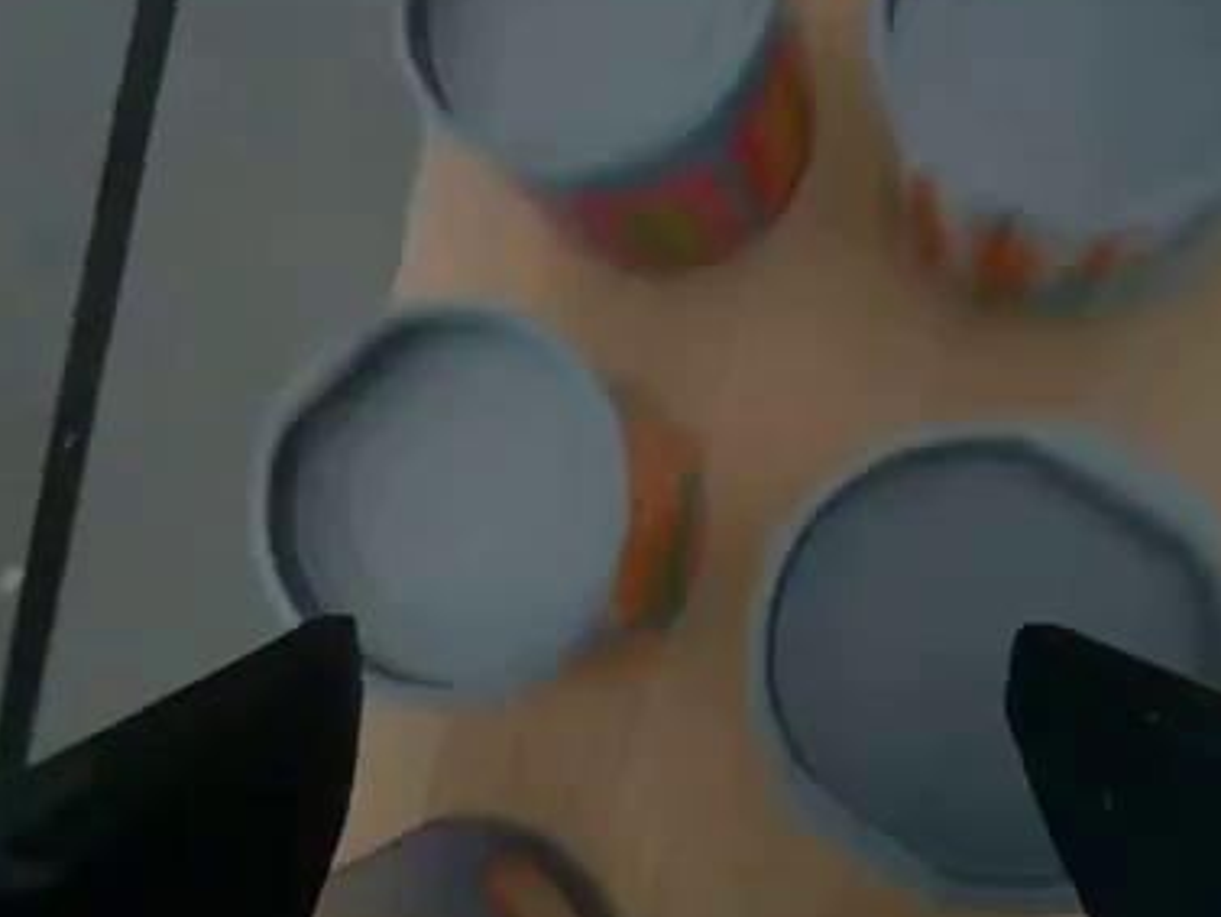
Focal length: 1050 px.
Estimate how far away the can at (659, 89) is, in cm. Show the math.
True size ≈ 6.4 cm
Edge pixels: (416, 89), (808, 89)
Size in pixels = 808 - 416 = 392 px
Distance from the camera = focal length · true size / size in pixels = 1050 · 6.4 / 392 = 17.1 cm
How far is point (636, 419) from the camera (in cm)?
19.5
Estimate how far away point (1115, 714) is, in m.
0.090
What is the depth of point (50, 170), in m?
1.574
